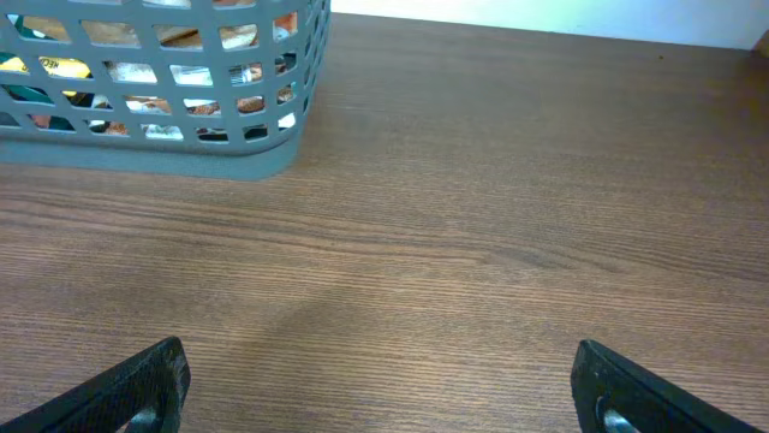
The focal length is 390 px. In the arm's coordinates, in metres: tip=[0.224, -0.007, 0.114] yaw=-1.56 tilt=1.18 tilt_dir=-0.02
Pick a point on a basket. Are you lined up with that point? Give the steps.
Basket: pixel (115, 82)
Going straight down, the gripper lands: below the image
Error right in the image ≈ -0.159 m
Error up in the image ≈ 0.178 m
Image right, in the arm's axes = (cos(yaw), sin(yaw)) = (cos(-1.56), sin(-1.56)) = (0.011, -1.000)
Image up, in the arm's axes = (-sin(yaw), cos(yaw)) = (1.000, 0.011)
Move = error right * image right + error up * image up = -0.159 * (0.011, -1.000) + 0.178 * (1.000, 0.011) = (0.176, 0.161) m
Goal = tip + move = (0.224, -0.007) + (0.176, 0.161) = (0.400, 0.154) m
Length of the move = sqrt(0.176^2 + 0.161^2) = 0.239 m
Lined up (within 0.02 m)? 0.239 >= 0.02, so no
